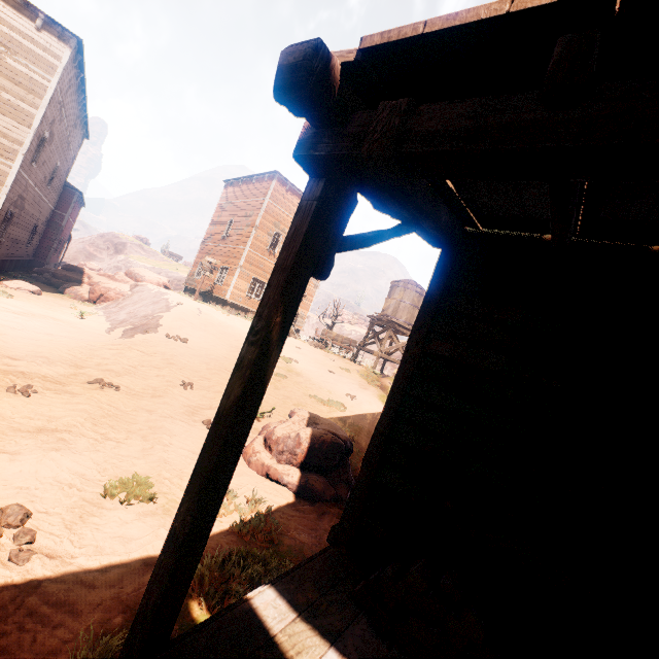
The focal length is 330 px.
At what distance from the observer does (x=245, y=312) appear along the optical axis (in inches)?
1008

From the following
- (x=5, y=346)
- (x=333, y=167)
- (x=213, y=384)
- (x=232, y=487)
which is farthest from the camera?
(x=213, y=384)

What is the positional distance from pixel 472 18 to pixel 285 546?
5.20 m

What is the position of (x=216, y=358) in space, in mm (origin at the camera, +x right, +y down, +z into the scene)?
(-4253, 1107, 12430)

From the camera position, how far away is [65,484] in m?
3.87

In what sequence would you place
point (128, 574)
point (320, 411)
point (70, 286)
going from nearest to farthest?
1. point (128, 574)
2. point (320, 411)
3. point (70, 286)

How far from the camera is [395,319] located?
68.9 ft

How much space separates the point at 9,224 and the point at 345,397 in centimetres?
1802

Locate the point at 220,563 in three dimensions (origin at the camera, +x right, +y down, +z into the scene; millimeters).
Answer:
(-1120, 2415, 3396)

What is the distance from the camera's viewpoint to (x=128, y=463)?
15.9 feet

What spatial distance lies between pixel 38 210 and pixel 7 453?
23658 mm

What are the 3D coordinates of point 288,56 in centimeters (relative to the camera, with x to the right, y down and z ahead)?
(-15, -103, 124)

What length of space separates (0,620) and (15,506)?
114 centimetres

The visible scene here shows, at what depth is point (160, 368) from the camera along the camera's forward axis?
9.80 meters

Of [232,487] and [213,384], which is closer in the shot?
[232,487]

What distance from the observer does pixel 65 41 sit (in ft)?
45.8

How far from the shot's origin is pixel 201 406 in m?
8.45

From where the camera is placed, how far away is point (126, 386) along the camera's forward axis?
7.97 metres

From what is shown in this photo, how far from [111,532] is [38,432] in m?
2.40

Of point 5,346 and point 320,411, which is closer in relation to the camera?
point 5,346

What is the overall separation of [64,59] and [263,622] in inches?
826

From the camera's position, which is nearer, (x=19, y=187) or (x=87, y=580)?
(x=87, y=580)

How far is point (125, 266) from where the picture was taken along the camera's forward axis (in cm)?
4922
